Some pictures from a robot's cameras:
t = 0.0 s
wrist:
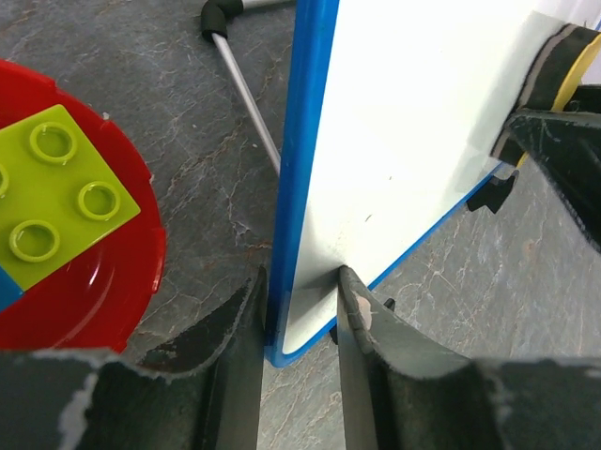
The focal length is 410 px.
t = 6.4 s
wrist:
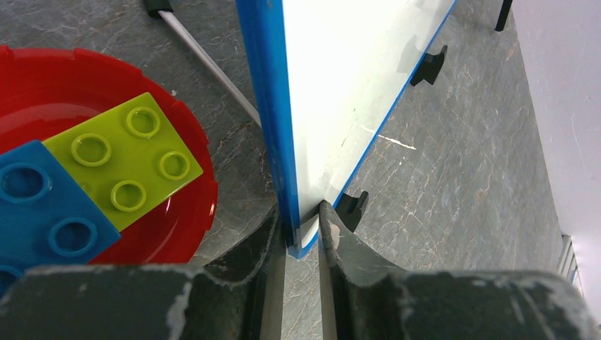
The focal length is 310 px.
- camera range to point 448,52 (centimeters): 32.3
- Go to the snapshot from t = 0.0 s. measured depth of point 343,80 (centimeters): 8.6
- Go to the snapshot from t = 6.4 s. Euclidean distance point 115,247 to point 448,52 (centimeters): 34.3
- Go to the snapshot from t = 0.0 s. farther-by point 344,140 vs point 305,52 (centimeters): 2.4
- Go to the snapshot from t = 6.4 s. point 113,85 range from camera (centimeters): 11.1
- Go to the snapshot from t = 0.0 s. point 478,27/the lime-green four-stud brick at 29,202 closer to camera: lime-green four-stud brick at 29,202
